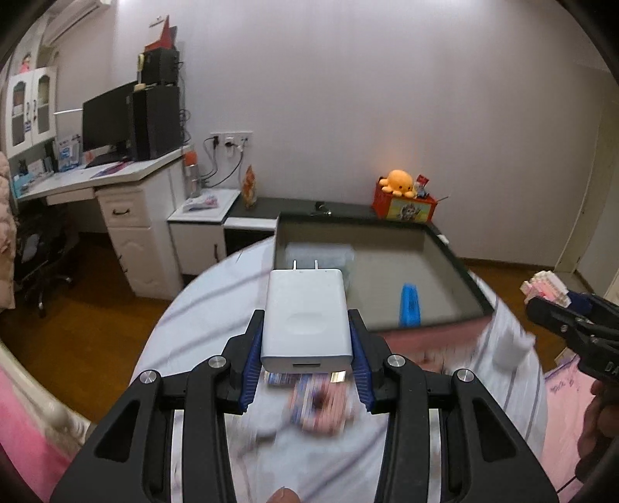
Distance of the white wall charger located at (307, 315) from the lens? Round it.
Answer: ~10 centimetres
Looking at this photo, is the point at (198, 230) or the blue block located at (410, 305) farther from where the picture was taken?
Answer: the point at (198, 230)
what is distance of the point at (188, 153) to the camera
Round it.
Answer: ~110 centimetres
If you measured straight from the point at (430, 100) to the blue block located at (410, 305) with a ruler, what would you get? Round it.
Answer: ~135 centimetres
Need depth of the point at (329, 198) from the camera. Round it.
Answer: ~139 centimetres
Between the white wall charger located at (307, 315) and the point at (329, 198), how far is it? Round it.
Answer: ~135 centimetres
What's the camera's distance to the point at (284, 321)? Round it.
Answer: ~10 centimetres
